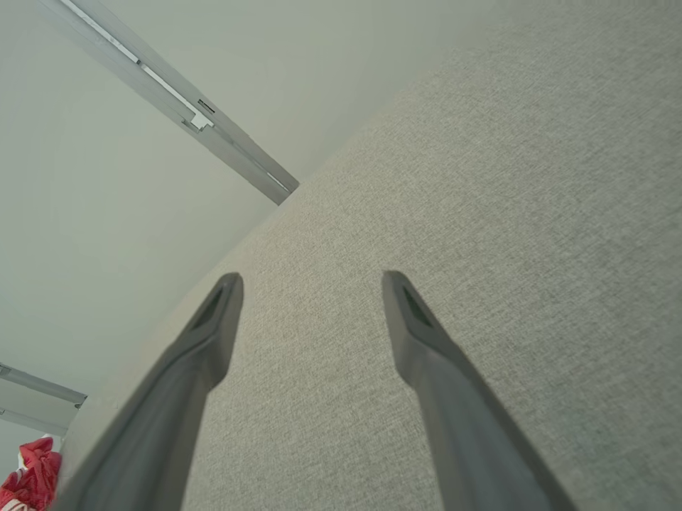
What depth would a depth sensor at the camera report for the spot at (623, 470)?
Answer:
Depth: 12.5 centimetres.
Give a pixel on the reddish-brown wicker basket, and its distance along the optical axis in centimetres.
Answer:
I can't find the reddish-brown wicker basket in this picture.
Where in the image do you see the garment, and how far from the camera (in centimetres)?
Answer:
(25, 485), 41.7 centimetres
